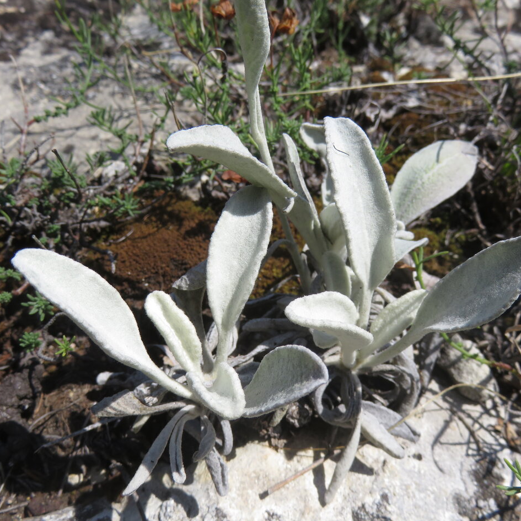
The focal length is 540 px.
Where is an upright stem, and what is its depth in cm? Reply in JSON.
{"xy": [295, 253], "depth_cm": 13.1}
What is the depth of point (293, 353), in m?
0.098
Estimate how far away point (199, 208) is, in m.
0.163
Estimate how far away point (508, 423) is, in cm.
14.3
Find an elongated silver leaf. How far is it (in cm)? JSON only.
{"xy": [489, 284], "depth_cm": 10.4}
